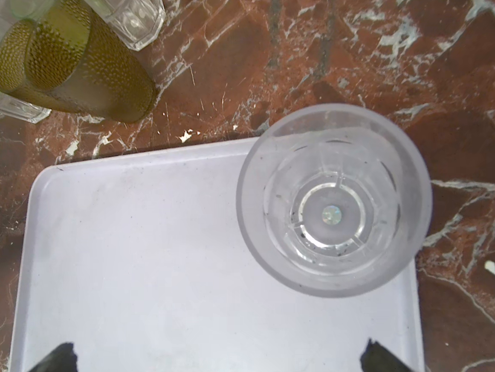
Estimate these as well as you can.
**Question:** When the marble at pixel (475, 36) is pulled away from the amber tumbler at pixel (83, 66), which side of the marble goes first, right or left?
**Answer:** right

**Question:** If you faced the camera, which of your ears, right or left, would be nearer to the marble?
**Answer:** left

**Question:** If the amber tumbler were knocked straight sideways toward the closer of the photo's left and right edges, which edge would it head for, right or left?
**Answer:** left

